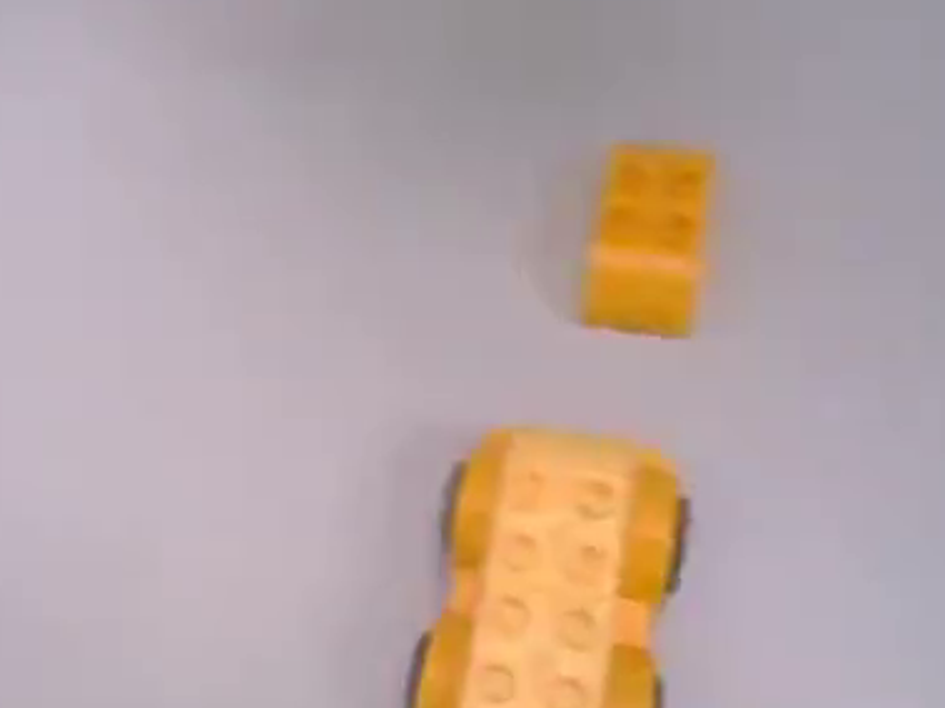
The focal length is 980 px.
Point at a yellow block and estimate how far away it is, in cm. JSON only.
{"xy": [647, 250], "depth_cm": 27.8}
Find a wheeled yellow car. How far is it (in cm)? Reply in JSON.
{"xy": [534, 679], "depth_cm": 22.4}
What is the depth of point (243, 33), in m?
0.371
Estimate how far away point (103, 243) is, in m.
0.345
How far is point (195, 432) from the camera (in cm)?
30.9
